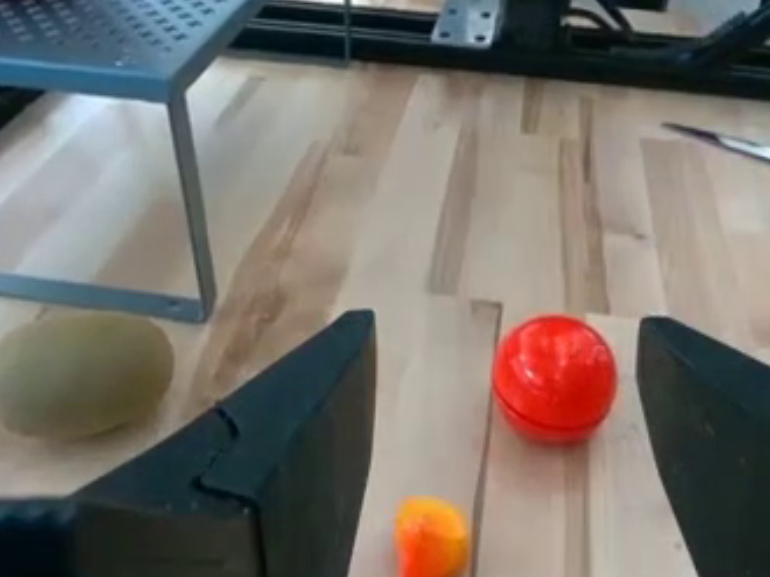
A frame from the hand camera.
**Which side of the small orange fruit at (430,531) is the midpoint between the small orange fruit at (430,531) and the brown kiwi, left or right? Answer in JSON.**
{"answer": "left"}

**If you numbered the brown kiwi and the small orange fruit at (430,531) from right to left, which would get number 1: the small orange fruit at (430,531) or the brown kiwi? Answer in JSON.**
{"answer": "the small orange fruit"}

